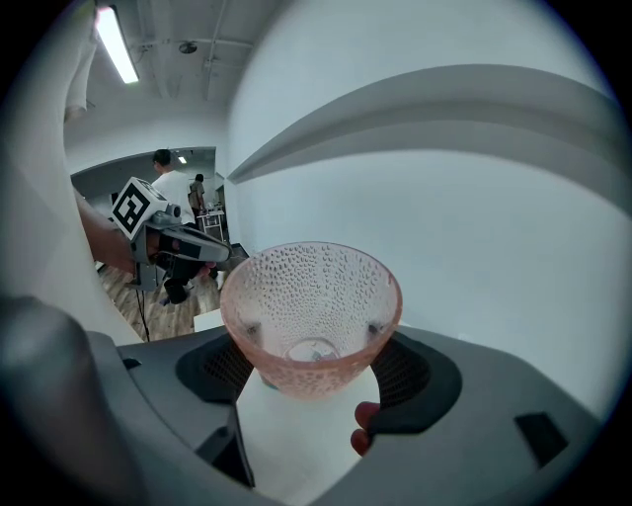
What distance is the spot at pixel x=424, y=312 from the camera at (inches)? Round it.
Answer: Estimated at 17 inches.
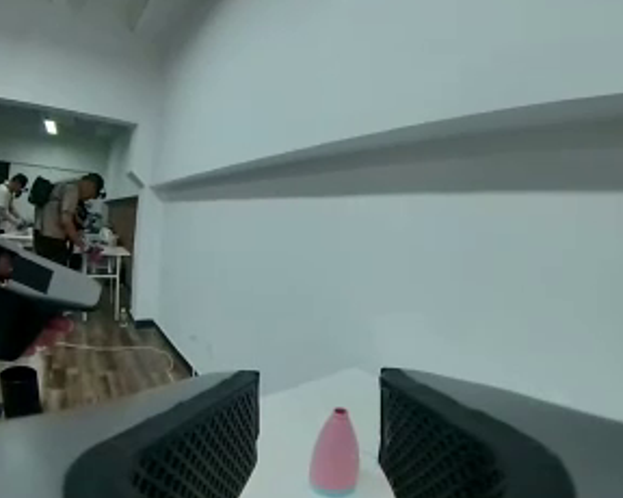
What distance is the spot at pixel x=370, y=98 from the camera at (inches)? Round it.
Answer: Estimated at 35 inches.
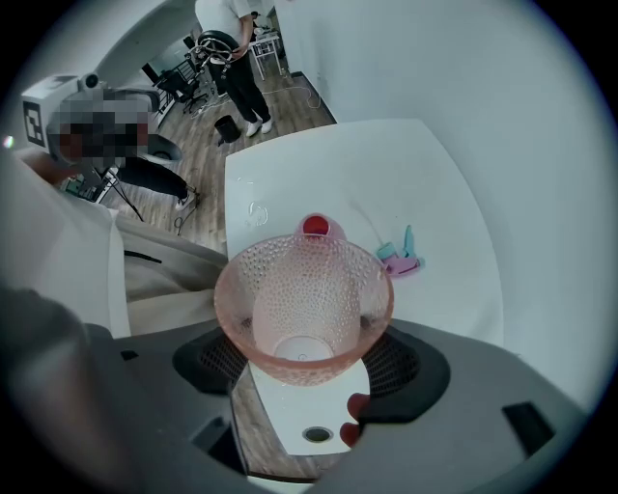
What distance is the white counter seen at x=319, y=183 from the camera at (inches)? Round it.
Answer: Estimated at 11 inches.
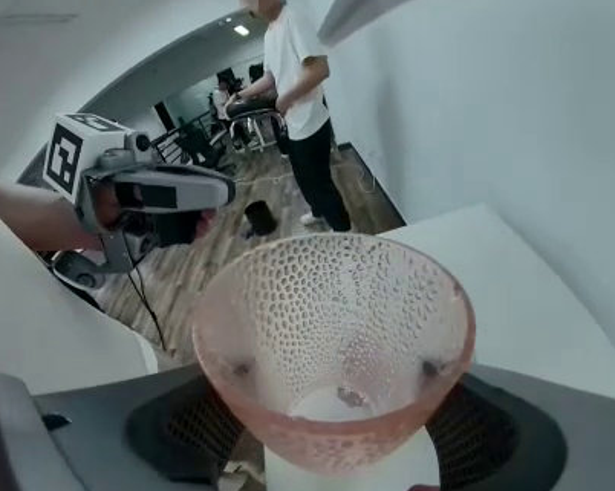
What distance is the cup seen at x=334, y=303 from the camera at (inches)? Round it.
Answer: Estimated at 4 inches.
